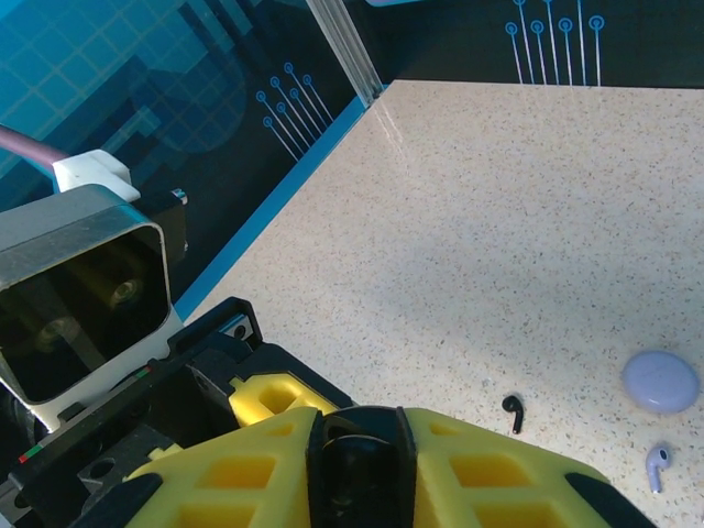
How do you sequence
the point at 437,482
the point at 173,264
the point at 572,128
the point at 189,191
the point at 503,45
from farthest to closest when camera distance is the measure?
1. the point at 189,191
2. the point at 503,45
3. the point at 572,128
4. the point at 173,264
5. the point at 437,482

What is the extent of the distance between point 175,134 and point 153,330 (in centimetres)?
61.7

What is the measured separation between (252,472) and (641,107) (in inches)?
24.05

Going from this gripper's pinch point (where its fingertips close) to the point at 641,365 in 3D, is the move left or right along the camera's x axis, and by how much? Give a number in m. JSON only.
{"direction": "right", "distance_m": 0.229}

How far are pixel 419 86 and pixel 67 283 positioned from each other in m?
0.764

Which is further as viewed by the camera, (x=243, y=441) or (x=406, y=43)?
(x=406, y=43)

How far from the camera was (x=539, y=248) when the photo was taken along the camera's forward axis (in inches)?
18.34

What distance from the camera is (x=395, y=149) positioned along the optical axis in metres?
0.688

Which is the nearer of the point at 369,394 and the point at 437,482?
the point at 437,482

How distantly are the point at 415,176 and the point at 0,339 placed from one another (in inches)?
22.86

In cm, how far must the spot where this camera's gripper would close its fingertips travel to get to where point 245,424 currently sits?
5.3

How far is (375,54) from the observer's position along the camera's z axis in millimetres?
798

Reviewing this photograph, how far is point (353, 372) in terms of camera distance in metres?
0.485

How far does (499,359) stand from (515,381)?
0.085 ft

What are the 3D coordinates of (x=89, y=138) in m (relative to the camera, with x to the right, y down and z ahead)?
(-0.364, -0.180, 0.589)

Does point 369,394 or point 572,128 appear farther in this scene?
point 572,128

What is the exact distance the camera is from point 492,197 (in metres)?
0.537

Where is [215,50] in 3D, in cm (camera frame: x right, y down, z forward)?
(-21.5, -33.8, 66.2)

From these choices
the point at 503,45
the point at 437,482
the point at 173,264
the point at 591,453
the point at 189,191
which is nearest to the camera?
the point at 437,482

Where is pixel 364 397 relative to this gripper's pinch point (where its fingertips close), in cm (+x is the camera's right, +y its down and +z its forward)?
(1.0, 10.3, 36.7)

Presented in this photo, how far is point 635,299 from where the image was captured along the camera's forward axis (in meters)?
0.390

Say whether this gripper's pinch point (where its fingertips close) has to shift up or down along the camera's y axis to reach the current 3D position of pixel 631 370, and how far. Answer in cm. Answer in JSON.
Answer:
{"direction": "down", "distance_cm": 4.7}

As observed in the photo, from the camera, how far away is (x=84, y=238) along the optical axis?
9.6cm

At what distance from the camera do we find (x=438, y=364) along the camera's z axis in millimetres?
443

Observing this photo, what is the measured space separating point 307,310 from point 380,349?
0.131 metres

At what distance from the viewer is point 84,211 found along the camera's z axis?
4.01 inches

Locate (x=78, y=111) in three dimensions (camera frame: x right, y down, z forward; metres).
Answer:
(-0.369, -0.210, 0.572)
